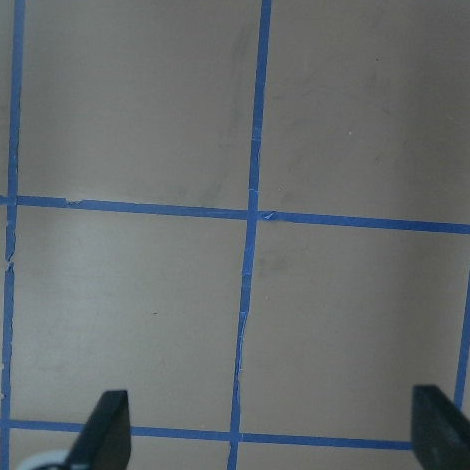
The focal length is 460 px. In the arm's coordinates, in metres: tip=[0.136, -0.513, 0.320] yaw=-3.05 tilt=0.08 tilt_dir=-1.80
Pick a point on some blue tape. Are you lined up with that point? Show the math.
Blue tape: at (251, 216)
Going straight down, the gripper lands at: (240, 280)
Gap right in the image ≈ 0.013 m
Gap up in the image ≈ 0.066 m
Image right, in the arm's axes = (cos(yaw), sin(yaw)) = (cos(-3.05), sin(-3.05)) = (-0.996, -0.091)
Image up, in the arm's axes = (-sin(yaw), cos(yaw)) = (0.091, -0.996)
Move = gap right * image right + gap up * image up = 0.013 * (-0.996, -0.091) + 0.066 * (0.091, -0.996) = (-0.007, -0.067) m
Goal = tip + move = (0.136, -0.513) + (-0.007, -0.067) = (0.129, -0.580) m
Distance to move = sqrt((-0.007)^2 + (-0.067)^2) = 0.067 m
Lined up (within 0.02 m)? 0.067 >= 0.02, so no
